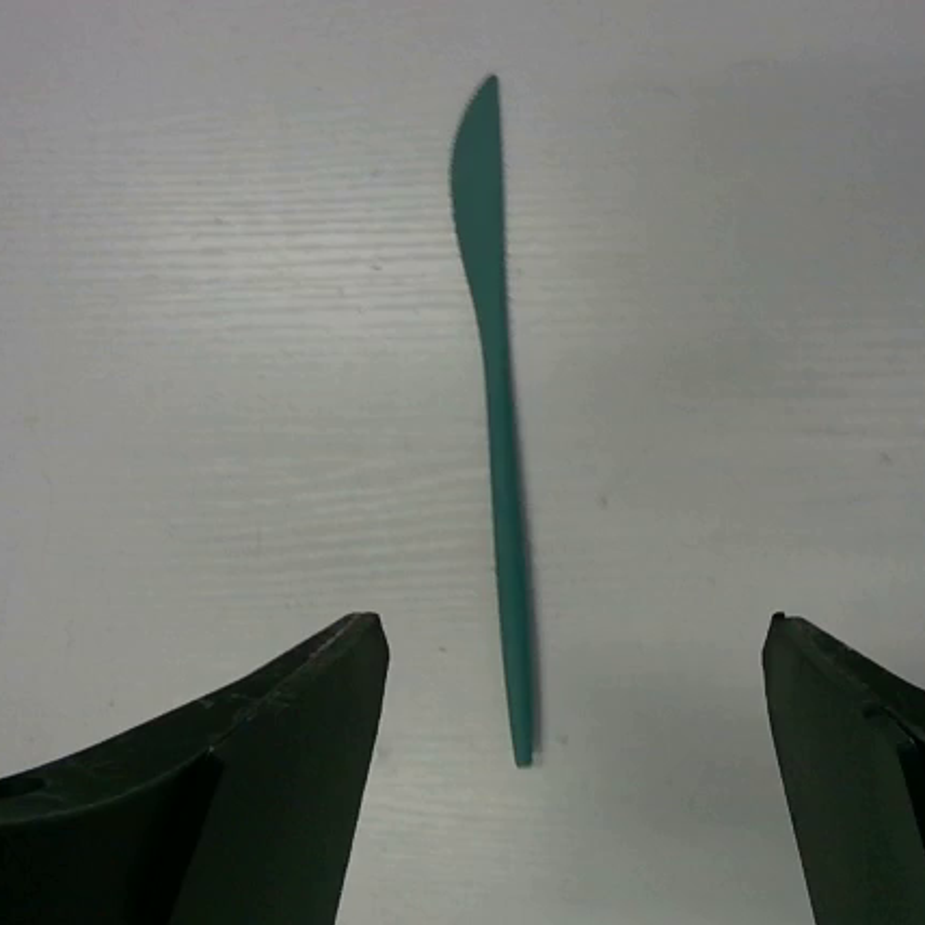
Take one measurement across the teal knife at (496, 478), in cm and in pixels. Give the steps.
Real size ~ 18.2 cm
Endpoints: (472, 99), (515, 761)
Size in pixels = sqrt((515 - 472)**2 + (761 - 99)**2) = 663 px
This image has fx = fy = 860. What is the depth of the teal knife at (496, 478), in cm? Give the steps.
Depth = focal length * real size / size in pixels = 860 * 18.2 / 663 = 23.6 cm
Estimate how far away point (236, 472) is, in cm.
24.6
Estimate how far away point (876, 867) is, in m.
0.094
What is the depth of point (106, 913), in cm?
6.5
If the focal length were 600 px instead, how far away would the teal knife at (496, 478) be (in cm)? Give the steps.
Depth = focal length * real size / size in pixels = 600 * 18.2 / 663 = 16.5 cm
